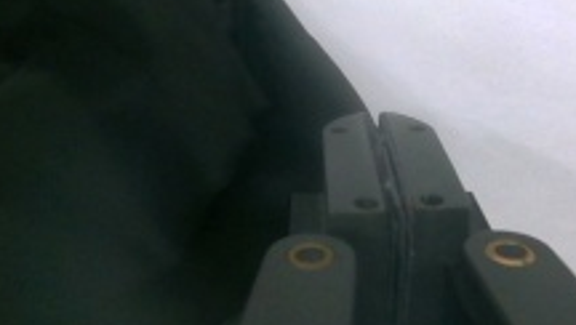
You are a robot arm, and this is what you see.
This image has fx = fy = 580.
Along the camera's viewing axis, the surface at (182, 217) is 135 millimetres out.
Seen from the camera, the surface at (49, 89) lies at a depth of 135 millimetres.
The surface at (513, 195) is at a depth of 120 millimetres.
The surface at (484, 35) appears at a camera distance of 136 millimetres.
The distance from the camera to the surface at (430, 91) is 132 millimetres.
